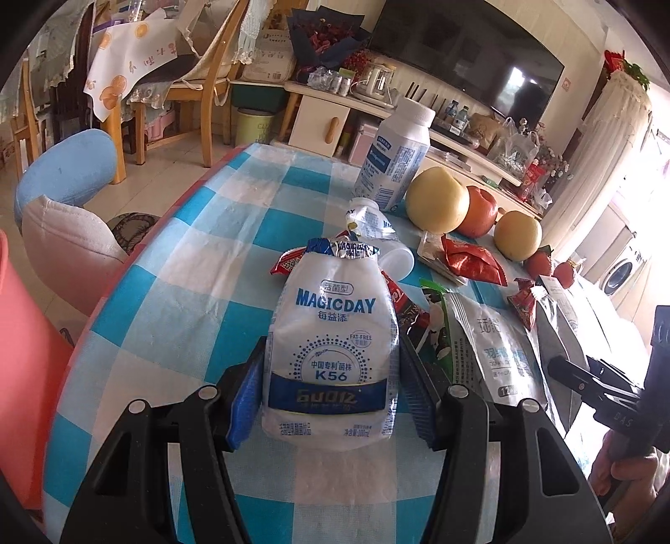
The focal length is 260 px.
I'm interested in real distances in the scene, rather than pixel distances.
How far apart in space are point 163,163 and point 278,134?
63.8cm

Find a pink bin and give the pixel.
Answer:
[25, 335]

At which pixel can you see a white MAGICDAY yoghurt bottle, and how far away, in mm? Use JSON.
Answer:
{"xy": [331, 335], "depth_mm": 102}

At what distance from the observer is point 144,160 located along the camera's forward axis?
0.990 m

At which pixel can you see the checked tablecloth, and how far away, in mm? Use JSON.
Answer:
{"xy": [176, 318], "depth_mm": 135}

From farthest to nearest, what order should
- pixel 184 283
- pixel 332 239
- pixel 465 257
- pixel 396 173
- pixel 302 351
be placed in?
pixel 396 173, pixel 465 257, pixel 184 283, pixel 332 239, pixel 302 351

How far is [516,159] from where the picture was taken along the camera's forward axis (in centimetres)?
116.2

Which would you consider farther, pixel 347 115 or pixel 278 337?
pixel 347 115

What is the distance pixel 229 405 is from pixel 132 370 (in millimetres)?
86

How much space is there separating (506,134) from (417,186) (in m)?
1.466

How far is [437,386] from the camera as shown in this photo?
0.261 feet

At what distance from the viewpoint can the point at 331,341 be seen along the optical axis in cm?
10.1

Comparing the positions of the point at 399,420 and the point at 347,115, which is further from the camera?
the point at 347,115

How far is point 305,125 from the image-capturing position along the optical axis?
1.124 meters

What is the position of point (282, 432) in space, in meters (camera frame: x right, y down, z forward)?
(-0.023, 0.065, 0.092)

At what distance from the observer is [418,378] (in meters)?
0.085

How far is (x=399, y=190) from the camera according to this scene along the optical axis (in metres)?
0.276

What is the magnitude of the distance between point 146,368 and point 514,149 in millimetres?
1757

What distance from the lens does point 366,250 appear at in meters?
0.120

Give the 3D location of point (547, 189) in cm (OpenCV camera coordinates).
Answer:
(156.3, -64.7, 135.2)
